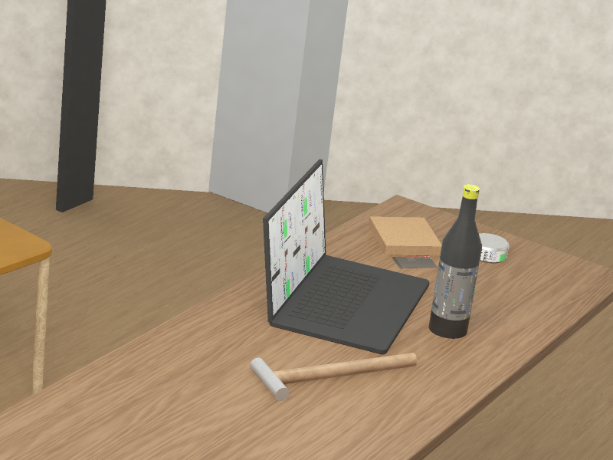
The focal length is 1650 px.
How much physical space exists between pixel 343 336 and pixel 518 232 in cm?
284.7

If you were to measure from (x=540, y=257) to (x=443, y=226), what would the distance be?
235mm

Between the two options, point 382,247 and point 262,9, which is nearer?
point 382,247

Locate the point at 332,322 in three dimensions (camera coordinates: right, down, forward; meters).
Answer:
(0.051, 0.177, 3.167)

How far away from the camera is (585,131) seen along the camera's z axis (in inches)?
233.58

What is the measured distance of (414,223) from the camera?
142.47 inches

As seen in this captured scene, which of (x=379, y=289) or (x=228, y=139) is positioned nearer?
(x=379, y=289)

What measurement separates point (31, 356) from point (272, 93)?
1.413 meters

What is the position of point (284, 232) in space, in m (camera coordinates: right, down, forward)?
(-0.042, 0.005, 3.173)

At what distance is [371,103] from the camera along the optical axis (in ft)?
19.064

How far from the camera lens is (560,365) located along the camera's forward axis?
16.371 ft

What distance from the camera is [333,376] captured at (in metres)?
2.984

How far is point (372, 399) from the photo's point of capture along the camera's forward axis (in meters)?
2.939

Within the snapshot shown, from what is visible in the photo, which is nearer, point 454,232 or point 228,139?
point 454,232

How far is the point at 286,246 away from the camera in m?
3.193

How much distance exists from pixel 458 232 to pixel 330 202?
9.260 feet

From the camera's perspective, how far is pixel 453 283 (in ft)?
10.308
